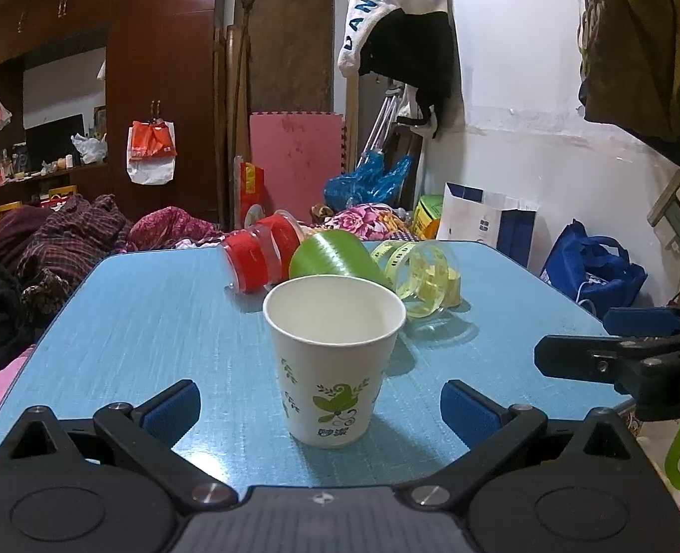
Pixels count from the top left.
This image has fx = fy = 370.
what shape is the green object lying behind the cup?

Cylindrical

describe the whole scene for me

A gripper with blue pads is facing a light blue table in a cluttered room. A white paper cup with a green leafy print stands in front, with red, green and clear yellowish rolls or cylinders behind it. Around the table are piles of fabric, several bags, hanging clothes and a dark reddish-brown cabinet.

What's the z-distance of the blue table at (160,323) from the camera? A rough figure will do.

12 inches

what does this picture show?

A gripper's view of a paper cup and some colourful rolls or cylinders on a table in a cluttered room.

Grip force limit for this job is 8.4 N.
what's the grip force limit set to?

The grip force limit is 8.4 N.

